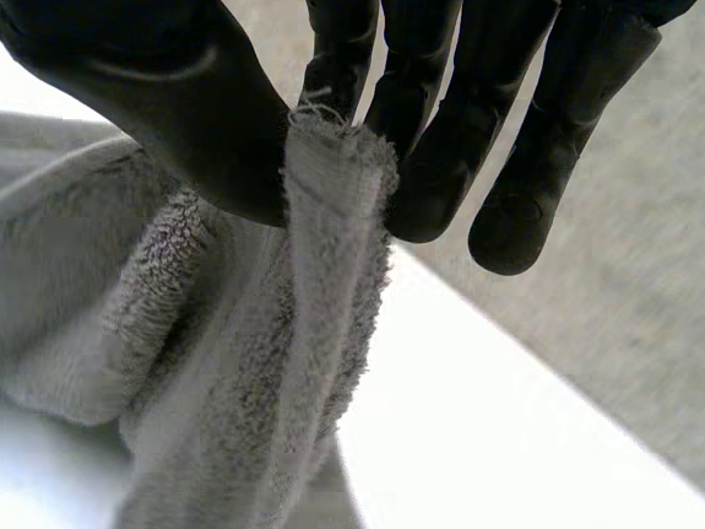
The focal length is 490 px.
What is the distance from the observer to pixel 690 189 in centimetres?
59.1

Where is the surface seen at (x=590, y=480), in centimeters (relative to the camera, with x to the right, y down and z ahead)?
(25.6, 23.2, 51.2)

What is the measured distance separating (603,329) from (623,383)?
0.08 meters

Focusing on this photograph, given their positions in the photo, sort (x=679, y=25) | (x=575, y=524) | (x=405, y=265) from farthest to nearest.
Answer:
(x=405, y=265) > (x=679, y=25) > (x=575, y=524)

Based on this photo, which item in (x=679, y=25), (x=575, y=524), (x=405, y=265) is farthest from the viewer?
(x=405, y=265)

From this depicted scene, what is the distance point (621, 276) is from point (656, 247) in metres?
0.06

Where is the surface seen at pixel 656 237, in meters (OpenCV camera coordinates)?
(0.391, -0.035, 0.617)

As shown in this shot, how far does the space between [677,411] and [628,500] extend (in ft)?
0.60

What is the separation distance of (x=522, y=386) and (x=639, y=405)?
18.1 cm

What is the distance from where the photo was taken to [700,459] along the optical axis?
0.63 metres

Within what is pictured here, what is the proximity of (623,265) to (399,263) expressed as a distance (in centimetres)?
31.0

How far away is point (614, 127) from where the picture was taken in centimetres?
62.3

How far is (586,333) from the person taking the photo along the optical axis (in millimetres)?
678

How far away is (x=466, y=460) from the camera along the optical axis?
434 millimetres

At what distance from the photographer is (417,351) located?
1.861ft

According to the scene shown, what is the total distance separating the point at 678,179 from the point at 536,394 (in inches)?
12.65

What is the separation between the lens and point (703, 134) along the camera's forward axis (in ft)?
1.89

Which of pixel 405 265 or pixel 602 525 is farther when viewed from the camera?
pixel 405 265

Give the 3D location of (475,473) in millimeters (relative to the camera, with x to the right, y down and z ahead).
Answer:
(109, 186, 425)

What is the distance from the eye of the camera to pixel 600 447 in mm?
588

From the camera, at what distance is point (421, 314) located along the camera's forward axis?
654 millimetres

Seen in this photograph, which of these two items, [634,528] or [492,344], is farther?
[492,344]

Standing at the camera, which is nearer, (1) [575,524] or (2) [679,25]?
(1) [575,524]
